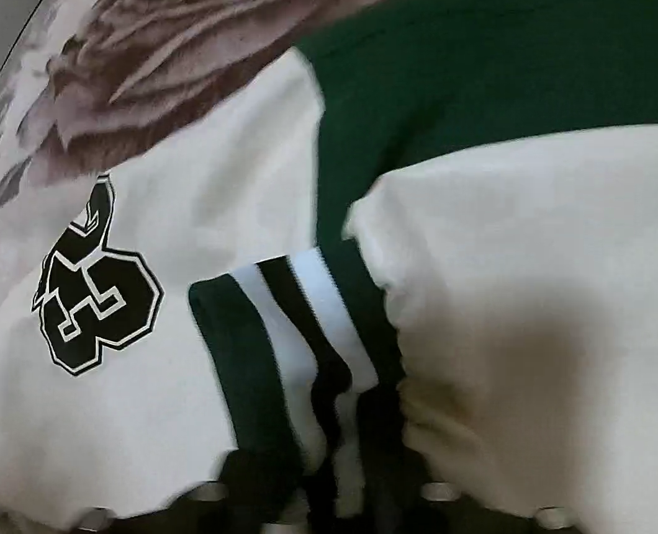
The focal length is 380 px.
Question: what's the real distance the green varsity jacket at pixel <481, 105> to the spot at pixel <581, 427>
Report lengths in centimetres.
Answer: 11.6 cm

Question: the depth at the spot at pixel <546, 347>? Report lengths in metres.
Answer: 0.098 m

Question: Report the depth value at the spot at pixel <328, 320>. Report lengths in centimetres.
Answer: 12.0 cm

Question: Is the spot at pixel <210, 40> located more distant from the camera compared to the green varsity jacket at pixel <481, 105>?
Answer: yes

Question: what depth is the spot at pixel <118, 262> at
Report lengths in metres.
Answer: 0.154 m

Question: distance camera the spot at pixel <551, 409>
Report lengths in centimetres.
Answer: 9.8 cm

